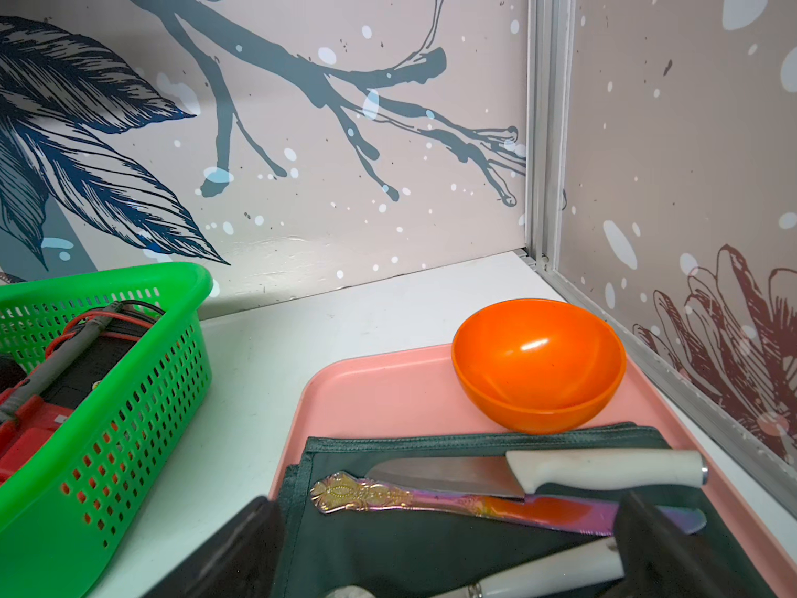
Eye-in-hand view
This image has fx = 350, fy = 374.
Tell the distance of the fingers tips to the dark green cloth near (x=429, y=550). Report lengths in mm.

120 mm from the fingertips.

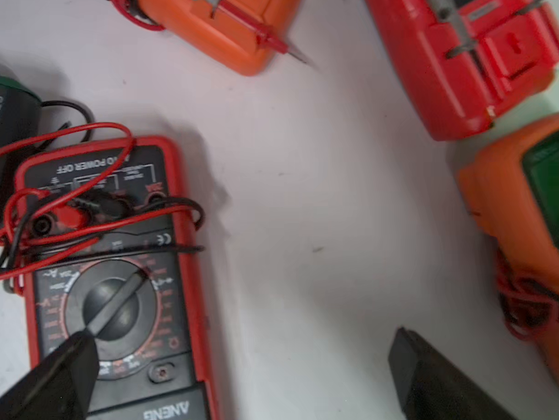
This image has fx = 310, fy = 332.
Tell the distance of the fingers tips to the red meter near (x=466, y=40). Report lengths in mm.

190 mm from the fingertips.

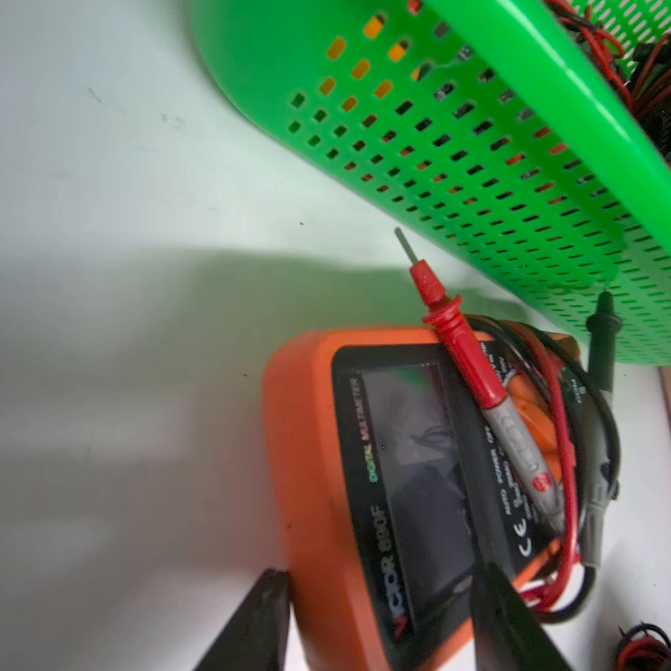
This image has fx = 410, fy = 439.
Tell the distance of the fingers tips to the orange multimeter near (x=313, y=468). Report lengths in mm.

32 mm from the fingertips.

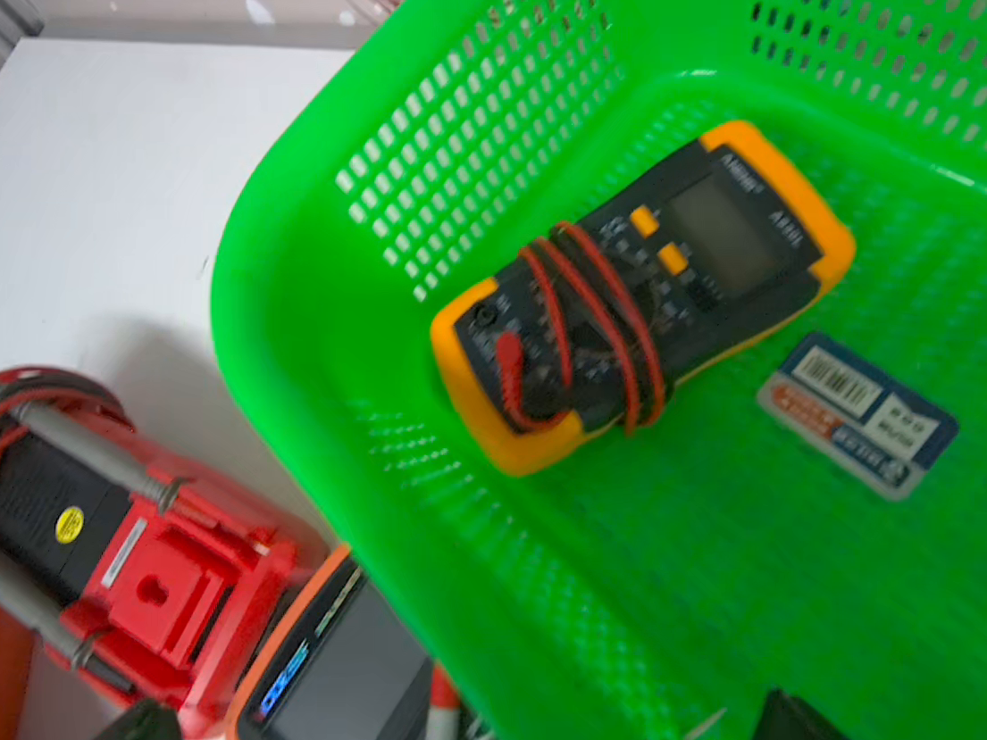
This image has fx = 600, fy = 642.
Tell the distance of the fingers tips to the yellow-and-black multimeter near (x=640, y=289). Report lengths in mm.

149 mm from the fingertips.

